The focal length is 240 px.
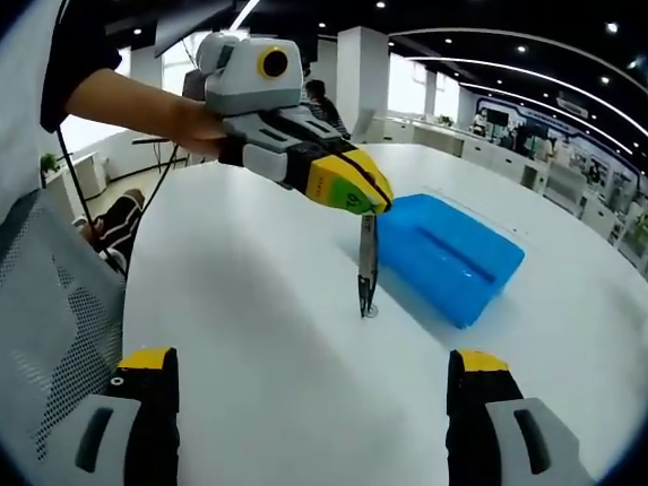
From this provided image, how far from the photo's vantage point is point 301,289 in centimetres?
22.2

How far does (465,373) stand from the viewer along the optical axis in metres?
0.073

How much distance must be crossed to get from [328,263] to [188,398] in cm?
18.9

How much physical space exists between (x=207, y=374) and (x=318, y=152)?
0.172m

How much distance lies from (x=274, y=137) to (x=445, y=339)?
0.684 ft

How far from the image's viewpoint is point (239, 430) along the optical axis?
107mm

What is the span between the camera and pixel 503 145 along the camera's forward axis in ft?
12.560

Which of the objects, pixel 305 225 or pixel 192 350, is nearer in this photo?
pixel 192 350

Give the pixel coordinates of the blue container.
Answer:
(450, 261)

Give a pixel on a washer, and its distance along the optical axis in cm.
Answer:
(372, 310), 20.3 cm

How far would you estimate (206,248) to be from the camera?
0.880 ft

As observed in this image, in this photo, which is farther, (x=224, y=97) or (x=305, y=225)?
(x=305, y=225)

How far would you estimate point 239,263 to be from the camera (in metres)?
0.248

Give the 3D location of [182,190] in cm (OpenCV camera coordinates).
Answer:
(-30.3, -11.5, 44.1)

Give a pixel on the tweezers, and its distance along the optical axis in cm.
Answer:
(368, 258), 16.3 cm

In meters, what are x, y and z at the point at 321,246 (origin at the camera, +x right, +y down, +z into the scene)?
(-0.003, 0.005, 0.284)

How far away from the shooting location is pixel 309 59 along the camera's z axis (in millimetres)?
1443

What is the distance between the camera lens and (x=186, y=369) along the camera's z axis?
0.137 metres

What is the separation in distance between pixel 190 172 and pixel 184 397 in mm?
592

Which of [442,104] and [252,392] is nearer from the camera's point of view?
[252,392]
